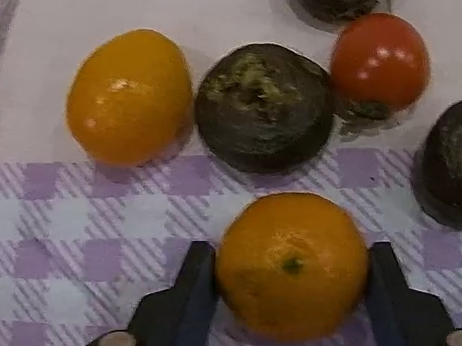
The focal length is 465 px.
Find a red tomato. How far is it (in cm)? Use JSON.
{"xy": [379, 60], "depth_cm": 12.8}
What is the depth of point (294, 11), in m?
0.161
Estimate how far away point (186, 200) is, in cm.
13.2
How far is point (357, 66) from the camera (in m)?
0.129
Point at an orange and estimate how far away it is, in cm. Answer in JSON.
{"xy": [291, 265], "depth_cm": 10.2}
